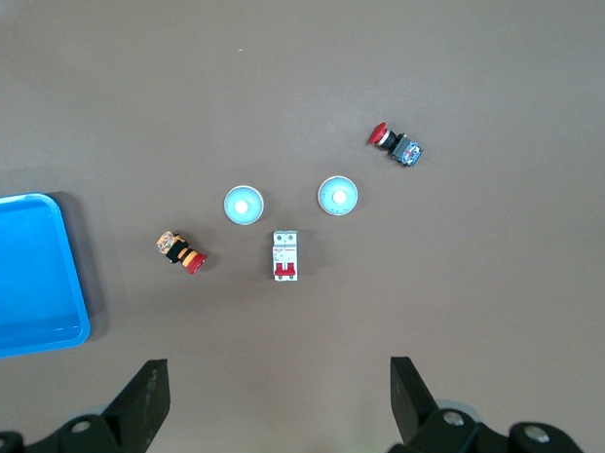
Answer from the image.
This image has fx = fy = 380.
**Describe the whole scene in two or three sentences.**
A plain grey surface holds two round light-blue objects with pale rims, a small white device with red switches, and two small multicoloured objects with red ends. Part of a blue tray is visible on the left. Two black gripper fingers reach in from the bottom of the view.

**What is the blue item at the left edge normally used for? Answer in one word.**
Holding

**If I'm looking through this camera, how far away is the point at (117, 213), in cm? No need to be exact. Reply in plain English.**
I'd estimate 63 cm.

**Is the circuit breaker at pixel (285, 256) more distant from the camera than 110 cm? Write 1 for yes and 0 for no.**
0

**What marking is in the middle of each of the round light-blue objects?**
A white spot

